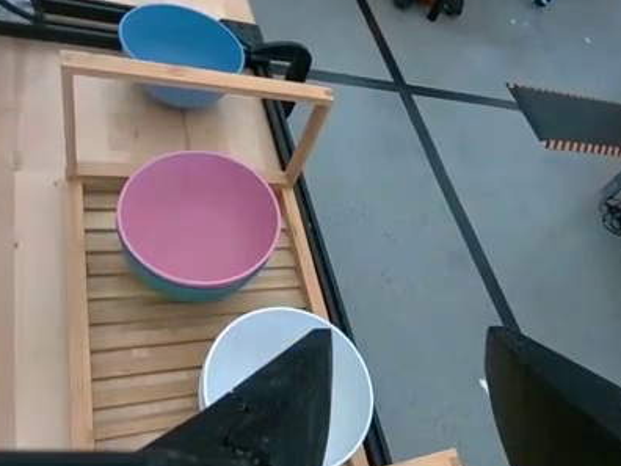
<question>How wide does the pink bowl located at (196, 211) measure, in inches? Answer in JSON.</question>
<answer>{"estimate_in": 5.9}</answer>
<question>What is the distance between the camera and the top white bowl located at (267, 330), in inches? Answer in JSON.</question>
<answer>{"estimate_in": 18.0}</answer>
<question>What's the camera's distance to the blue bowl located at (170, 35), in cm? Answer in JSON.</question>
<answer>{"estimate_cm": 66.5}</answer>
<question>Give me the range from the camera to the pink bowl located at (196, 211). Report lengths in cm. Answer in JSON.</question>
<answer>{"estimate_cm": 52.2}</answer>
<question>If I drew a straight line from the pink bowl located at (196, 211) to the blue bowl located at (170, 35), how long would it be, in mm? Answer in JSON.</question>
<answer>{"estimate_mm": 297}</answer>
